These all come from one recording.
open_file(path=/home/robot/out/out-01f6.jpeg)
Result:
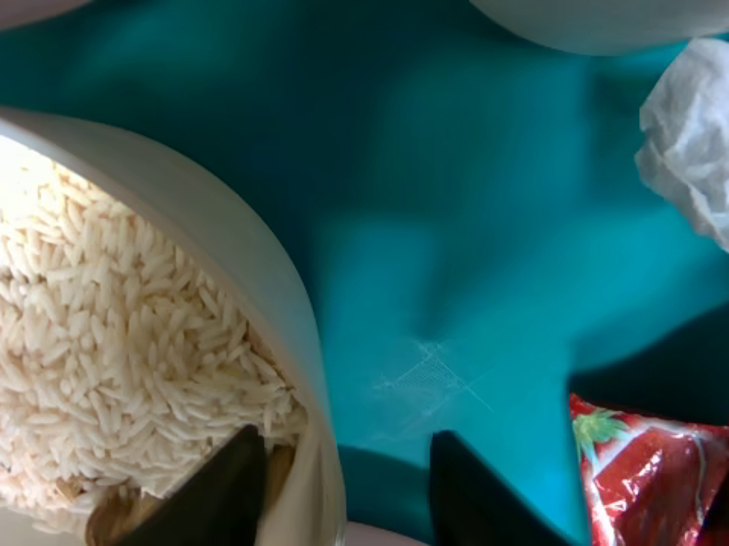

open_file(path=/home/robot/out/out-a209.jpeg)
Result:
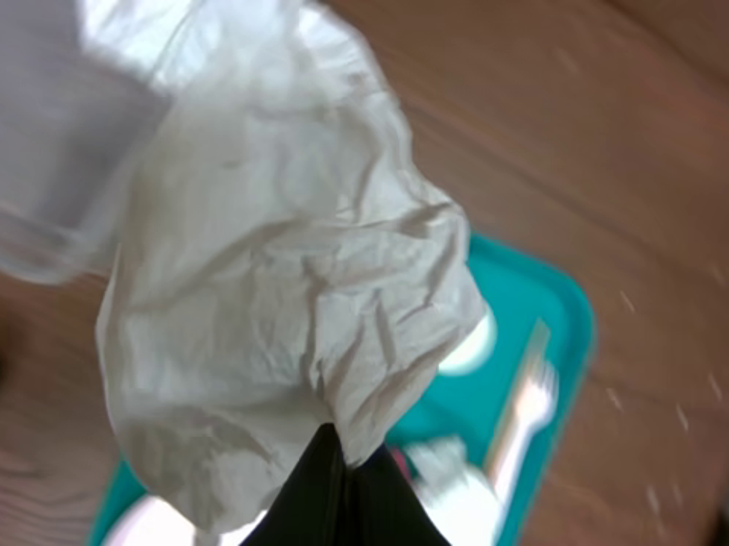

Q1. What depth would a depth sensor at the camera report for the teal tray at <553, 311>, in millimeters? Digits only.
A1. 405

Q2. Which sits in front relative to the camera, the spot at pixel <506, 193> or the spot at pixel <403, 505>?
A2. spot at pixel <403, 505>

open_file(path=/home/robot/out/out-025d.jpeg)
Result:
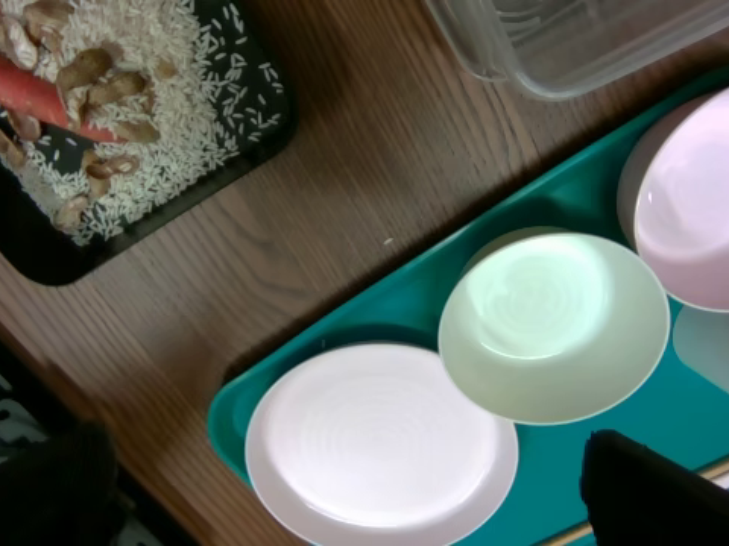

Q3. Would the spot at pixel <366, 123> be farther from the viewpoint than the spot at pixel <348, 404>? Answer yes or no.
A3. No.

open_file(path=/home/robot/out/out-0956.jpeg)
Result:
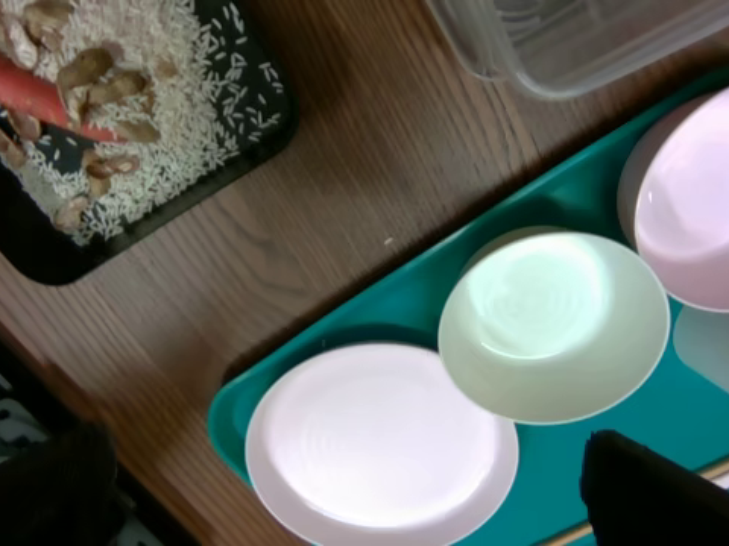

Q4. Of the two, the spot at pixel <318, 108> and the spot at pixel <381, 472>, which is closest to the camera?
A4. spot at pixel <318, 108>

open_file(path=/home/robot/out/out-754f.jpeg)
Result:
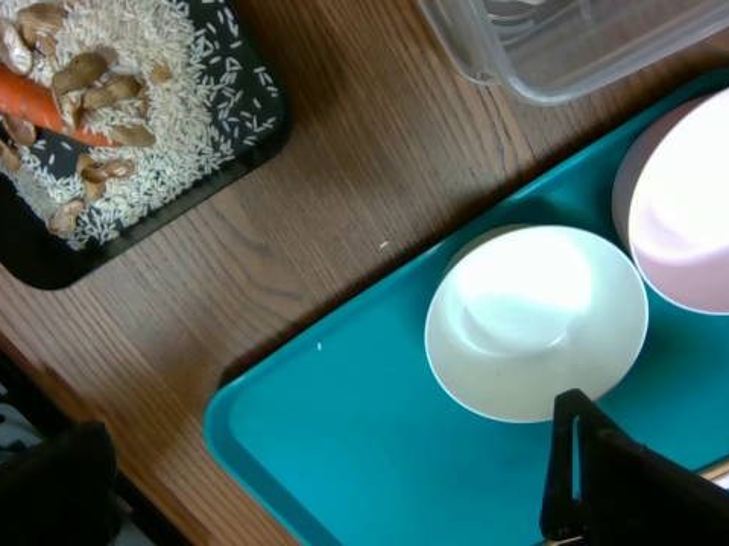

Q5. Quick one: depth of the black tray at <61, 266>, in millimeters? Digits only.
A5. 301

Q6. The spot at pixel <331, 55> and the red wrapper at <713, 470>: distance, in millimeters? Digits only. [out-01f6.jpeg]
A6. 107

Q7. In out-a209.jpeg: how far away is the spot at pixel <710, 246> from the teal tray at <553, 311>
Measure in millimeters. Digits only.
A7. 163

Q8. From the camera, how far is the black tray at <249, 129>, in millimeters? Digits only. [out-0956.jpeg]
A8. 276

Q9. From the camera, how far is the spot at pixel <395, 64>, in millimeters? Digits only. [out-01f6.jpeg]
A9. 91

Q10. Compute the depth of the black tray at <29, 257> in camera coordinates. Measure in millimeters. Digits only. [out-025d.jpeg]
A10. 286

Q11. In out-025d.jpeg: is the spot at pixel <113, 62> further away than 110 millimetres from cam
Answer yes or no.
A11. Yes.

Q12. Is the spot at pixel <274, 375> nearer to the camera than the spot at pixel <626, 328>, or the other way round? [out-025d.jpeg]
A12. spot at pixel <626, 328>

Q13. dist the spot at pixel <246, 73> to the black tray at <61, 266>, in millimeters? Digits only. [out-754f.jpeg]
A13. 167

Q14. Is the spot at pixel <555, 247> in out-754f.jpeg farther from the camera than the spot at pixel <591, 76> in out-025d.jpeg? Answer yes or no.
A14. Yes.

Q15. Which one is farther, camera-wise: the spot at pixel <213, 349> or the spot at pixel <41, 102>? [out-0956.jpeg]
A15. spot at pixel <213, 349>

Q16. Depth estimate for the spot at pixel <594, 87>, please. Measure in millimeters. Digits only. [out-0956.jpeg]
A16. 248

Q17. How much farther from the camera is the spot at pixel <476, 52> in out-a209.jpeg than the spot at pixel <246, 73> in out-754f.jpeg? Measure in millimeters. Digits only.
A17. 136

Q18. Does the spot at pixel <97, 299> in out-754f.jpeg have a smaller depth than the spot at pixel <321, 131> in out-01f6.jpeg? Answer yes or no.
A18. No.

